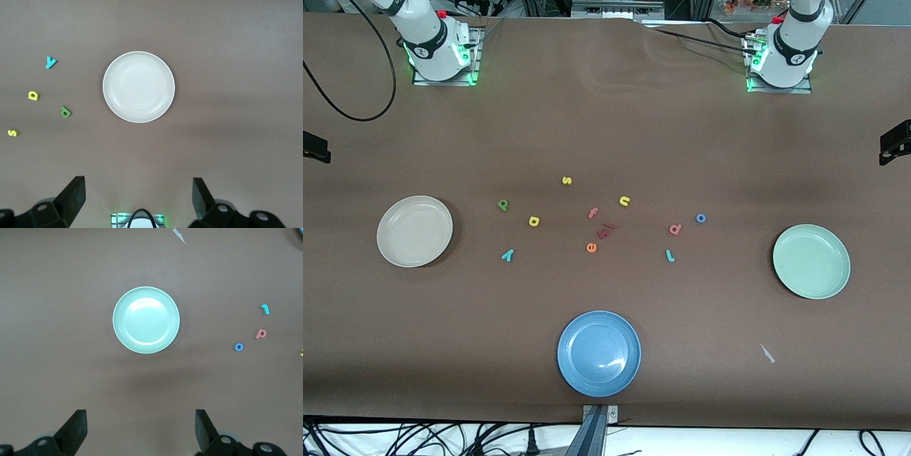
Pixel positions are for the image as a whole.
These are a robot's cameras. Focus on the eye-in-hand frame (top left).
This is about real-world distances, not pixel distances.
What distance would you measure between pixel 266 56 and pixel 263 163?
1.150ft

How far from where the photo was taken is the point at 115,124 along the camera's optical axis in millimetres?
564

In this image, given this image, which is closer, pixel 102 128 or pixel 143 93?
pixel 143 93

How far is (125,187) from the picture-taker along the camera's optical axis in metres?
0.638

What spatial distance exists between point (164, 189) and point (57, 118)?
1.397ft

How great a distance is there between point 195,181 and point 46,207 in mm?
102

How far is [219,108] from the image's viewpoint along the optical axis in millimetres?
552

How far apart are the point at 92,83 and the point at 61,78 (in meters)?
0.089

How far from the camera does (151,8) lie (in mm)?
465

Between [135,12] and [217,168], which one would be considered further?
[217,168]

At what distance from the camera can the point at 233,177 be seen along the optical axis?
630mm

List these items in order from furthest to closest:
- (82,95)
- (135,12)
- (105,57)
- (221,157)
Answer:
(221,157), (82,95), (105,57), (135,12)

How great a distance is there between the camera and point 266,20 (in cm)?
47.8

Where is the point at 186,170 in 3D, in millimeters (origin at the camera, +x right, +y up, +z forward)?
(115, -187, 619)

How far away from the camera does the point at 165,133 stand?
575mm

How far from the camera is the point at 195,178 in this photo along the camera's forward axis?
14.4 centimetres

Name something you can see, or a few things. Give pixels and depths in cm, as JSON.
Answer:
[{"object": "beige plate", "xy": [138, 86], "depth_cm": 52.5}]

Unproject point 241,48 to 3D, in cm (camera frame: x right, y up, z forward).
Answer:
(24.6, 18.1, 49.9)
